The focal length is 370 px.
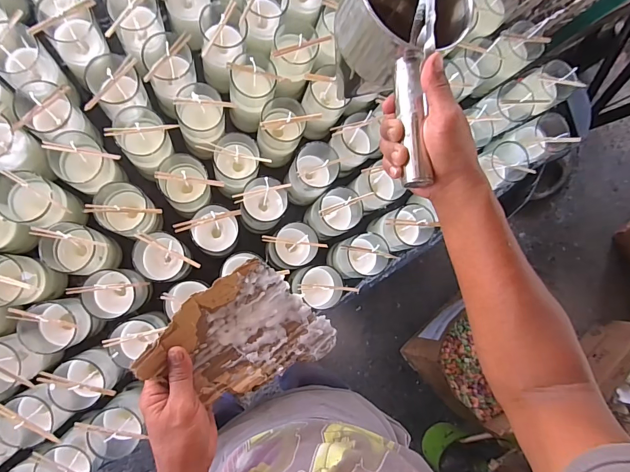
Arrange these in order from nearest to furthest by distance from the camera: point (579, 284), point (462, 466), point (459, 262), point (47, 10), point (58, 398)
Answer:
point (459, 262) → point (58, 398) → point (47, 10) → point (462, 466) → point (579, 284)

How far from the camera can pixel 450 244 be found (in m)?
0.39

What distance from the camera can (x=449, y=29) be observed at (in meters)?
0.43

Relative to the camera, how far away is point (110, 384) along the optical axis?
0.47 meters

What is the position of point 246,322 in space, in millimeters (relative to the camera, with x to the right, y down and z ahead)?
(-75, 95, 385)

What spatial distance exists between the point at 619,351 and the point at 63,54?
183.6 centimetres

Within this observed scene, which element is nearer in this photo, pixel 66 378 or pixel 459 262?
pixel 459 262

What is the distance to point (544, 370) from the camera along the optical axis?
332 mm

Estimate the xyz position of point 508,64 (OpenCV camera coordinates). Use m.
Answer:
(0.321, -0.282, 0.667)

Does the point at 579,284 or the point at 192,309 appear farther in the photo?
the point at 579,284

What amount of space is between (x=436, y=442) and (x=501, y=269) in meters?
1.27

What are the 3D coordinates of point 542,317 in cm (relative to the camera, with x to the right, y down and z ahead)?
(20.7, 7.7, 34.3)

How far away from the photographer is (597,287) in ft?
5.09

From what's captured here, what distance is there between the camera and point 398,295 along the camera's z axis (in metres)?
1.39

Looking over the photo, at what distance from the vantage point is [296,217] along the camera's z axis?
0.64m

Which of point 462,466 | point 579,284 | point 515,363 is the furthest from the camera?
point 579,284

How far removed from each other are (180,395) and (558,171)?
1.71m

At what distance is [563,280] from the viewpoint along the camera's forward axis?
155.6 cm

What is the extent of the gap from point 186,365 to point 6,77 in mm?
469

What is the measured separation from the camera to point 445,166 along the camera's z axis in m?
0.36

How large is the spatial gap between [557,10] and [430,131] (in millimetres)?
1580

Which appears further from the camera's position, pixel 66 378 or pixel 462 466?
pixel 462 466

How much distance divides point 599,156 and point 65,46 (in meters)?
1.89
